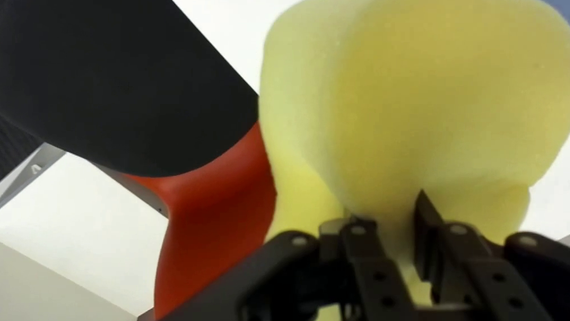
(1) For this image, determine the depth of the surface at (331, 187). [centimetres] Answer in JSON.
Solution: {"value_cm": 14.1}
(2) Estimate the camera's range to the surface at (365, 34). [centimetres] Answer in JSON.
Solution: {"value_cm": 11.8}
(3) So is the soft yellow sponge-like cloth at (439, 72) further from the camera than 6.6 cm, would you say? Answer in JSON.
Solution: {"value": true}
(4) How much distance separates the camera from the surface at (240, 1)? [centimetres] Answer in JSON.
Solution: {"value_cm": 36.2}
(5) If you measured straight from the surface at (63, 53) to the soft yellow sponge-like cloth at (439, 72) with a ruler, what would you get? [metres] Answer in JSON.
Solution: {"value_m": 0.718}
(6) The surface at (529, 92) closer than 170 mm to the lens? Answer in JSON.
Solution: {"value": true}
